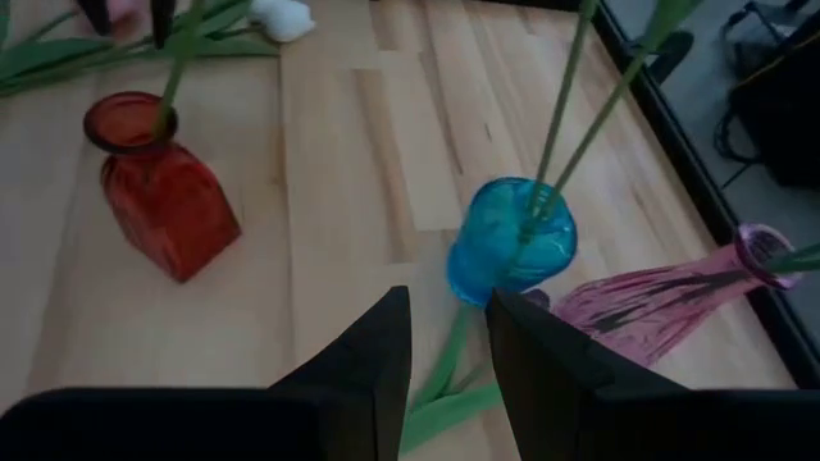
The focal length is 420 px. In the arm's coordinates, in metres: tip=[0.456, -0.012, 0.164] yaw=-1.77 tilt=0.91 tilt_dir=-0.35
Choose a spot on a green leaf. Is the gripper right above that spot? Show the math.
Green leaf: at (32, 56)
Going straight down, the gripper lands at: (374, 404)
Offset right in the image ~ -0.278 m
Offset up in the image ~ 0.235 m
Image right, in the arm's axes = (cos(yaw), sin(yaw)) = (cos(-1.77), sin(-1.77)) = (-0.198, -0.980)
Image up, in the arm's axes = (-sin(yaw), cos(yaw)) = (0.980, -0.198)
Move = offset right * image right + offset up * image up = -0.278 * (-0.198, -0.980) + 0.235 * (0.980, -0.198) = (0.285, 0.226) m
Goal = tip + move = (0.456, -0.012) + (0.285, 0.226) = (0.741, 0.214) m
Length of the move = sqrt(0.285**2 + 0.226**2) = 0.364 m
Lined up (within 0.02 m)? 0.364 >= 0.02, so no
